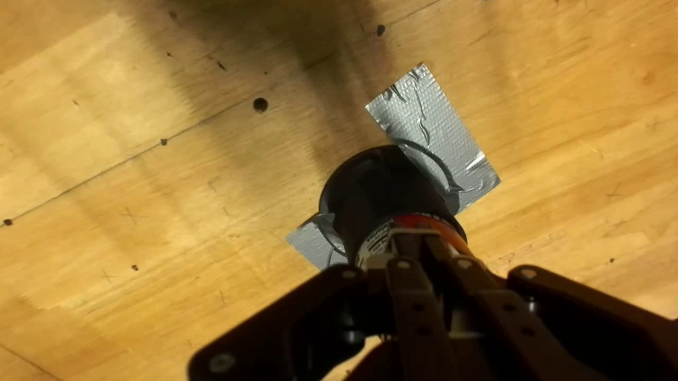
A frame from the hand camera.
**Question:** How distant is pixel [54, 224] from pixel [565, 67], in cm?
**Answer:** 38.5 centimeters

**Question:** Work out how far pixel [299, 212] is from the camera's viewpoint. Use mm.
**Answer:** 308 millimeters

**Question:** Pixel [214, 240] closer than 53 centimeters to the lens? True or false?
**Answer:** true

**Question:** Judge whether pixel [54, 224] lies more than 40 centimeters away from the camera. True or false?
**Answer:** false

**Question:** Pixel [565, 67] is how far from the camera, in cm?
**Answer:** 27.9 centimeters

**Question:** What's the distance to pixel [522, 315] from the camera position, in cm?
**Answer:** 9.4 centimeters

